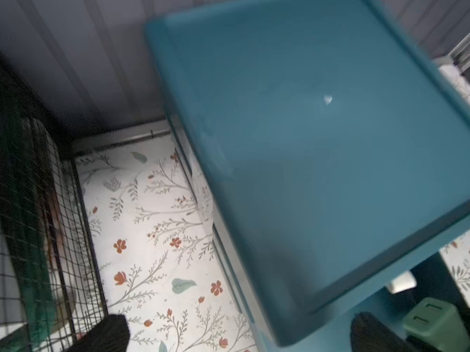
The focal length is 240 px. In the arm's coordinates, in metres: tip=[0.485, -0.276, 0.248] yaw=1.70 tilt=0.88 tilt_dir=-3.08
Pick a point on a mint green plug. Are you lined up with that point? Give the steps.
Mint green plug: at (436, 320)
Where the gripper would land if it went straight down: (221, 307)
Offset right in the picture: about 0.163 m
Offset up in the picture: about -0.005 m
Picture right, in the arm's axes = (cos(yaw), sin(yaw)) = (cos(1.70), sin(1.70)) = (-0.129, 0.992)
Picture up, in the arm's axes = (-sin(yaw), cos(yaw)) = (-0.992, -0.129)
Move = offset right * picture right + offset up * picture up = 0.163 * (-0.129, 0.992) + (-0.005) * (-0.992, -0.129) = (-0.016, 0.162) m
New position = tip + move = (0.485, -0.276) + (-0.016, 0.162) = (0.469, -0.114) m
Length of the move = sqrt((-0.016)^2 + 0.162^2) = 0.163 m
Lined up (within 0.02 m)? 0.163 >= 0.02, so no
